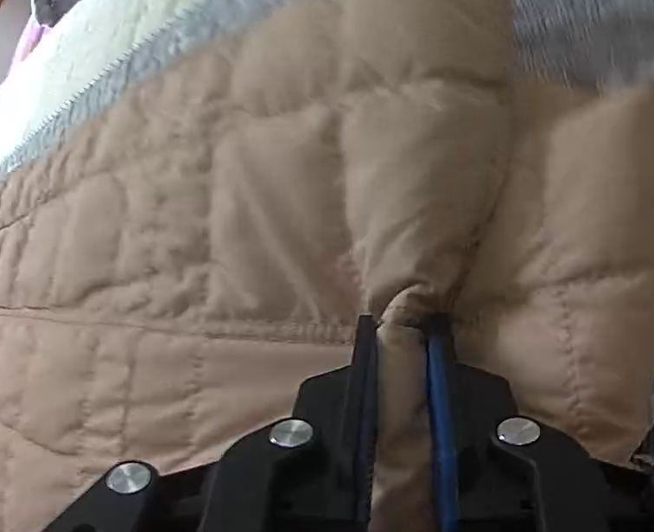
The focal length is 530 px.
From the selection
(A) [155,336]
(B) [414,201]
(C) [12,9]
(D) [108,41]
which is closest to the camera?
(B) [414,201]

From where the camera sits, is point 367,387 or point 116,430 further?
point 116,430

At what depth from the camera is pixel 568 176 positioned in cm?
11.2

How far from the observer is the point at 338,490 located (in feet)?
0.24

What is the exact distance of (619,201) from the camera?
0.10 metres

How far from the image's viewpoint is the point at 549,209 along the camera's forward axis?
11.2cm

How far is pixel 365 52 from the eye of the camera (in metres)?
0.15

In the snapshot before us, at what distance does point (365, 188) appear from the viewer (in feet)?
0.44

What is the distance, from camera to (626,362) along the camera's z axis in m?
0.10

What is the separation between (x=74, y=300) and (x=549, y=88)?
20.4 centimetres

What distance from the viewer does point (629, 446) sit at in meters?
0.09

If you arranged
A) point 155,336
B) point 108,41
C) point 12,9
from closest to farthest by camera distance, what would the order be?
1. point 155,336
2. point 108,41
3. point 12,9

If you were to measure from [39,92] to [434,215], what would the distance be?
1.922ft

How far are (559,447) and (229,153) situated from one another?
14.1 centimetres

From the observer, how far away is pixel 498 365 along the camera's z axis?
10.7 centimetres

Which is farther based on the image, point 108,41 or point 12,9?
point 12,9

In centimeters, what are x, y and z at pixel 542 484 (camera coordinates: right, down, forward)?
(2.9, 3.2, 6.6)

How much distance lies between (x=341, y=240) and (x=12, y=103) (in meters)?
0.69

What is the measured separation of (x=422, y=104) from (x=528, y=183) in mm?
34

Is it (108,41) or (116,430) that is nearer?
(116,430)

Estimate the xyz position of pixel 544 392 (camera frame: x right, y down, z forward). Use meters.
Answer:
(0.043, 0.027, 0.099)

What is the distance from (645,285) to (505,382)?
38mm

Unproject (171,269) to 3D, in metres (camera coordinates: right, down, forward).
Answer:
(-0.055, 0.002, 0.183)
